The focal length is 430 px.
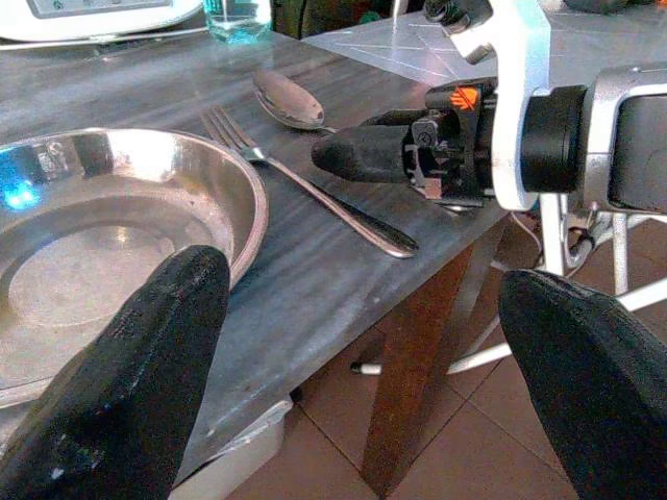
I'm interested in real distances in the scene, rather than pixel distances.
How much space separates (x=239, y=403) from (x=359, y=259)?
87 mm

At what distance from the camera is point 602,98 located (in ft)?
0.521

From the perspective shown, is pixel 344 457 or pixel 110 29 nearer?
pixel 110 29

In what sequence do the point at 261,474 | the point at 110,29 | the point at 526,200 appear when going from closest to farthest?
the point at 526,200 → the point at 110,29 → the point at 261,474

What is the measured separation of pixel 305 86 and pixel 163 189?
0.651 feet

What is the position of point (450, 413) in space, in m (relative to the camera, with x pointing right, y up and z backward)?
(0.251, -0.367, -0.932)

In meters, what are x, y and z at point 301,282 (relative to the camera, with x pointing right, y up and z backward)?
(-0.016, -0.016, -0.193)

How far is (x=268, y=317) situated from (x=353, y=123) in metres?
0.195

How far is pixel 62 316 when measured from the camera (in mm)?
176

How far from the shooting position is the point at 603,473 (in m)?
0.067

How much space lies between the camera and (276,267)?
20.0 cm

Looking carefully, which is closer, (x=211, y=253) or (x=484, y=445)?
(x=211, y=253)

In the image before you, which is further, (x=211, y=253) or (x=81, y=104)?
(x=81, y=104)

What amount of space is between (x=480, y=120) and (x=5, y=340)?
0.706ft

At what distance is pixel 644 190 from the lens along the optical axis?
6.17 inches

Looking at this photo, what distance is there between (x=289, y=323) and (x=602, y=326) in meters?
0.126

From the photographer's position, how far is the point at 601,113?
0.159 metres

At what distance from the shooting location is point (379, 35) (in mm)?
523

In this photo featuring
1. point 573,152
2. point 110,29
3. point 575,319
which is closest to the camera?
point 575,319

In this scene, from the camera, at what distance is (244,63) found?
42.0cm

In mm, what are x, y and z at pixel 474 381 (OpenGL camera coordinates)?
(324, -317, -993)

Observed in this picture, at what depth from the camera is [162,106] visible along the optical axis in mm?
334

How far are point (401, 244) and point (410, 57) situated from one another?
327 millimetres
